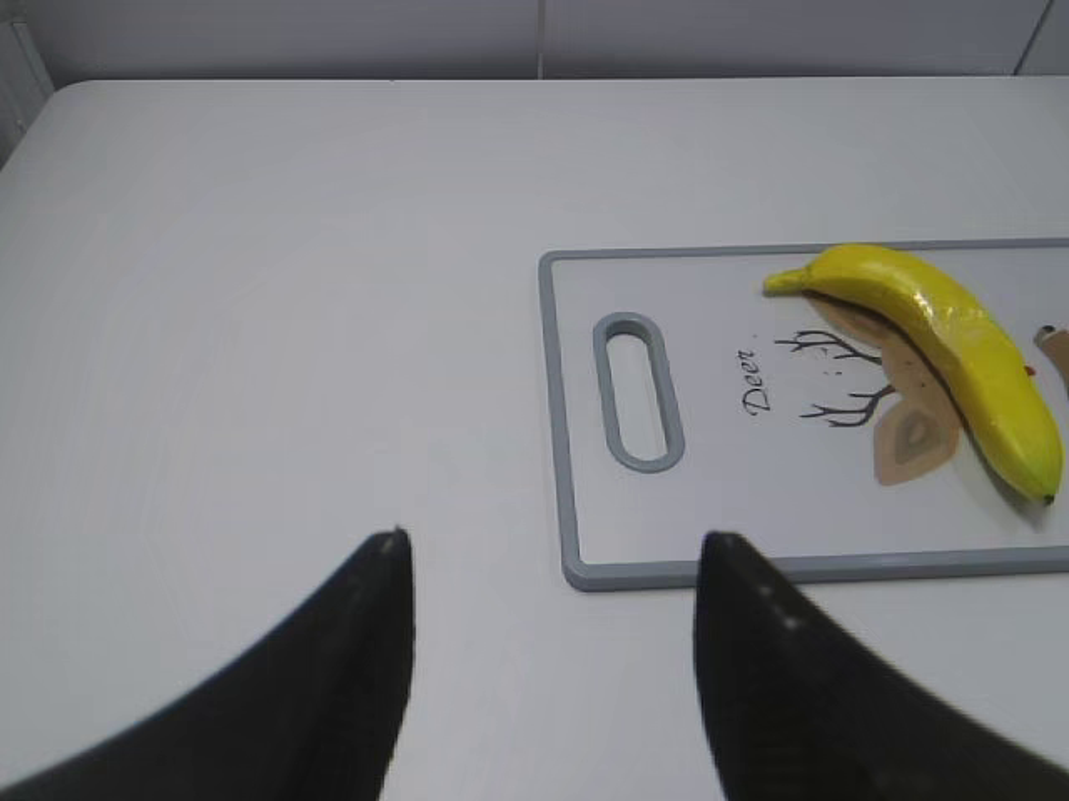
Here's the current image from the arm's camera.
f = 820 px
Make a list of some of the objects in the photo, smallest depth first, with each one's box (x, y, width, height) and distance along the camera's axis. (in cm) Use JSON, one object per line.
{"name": "yellow banana", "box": [763, 244, 299, 260], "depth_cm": 41.9}
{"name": "white cutting board", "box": [541, 242, 528, 347], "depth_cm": 42.0}

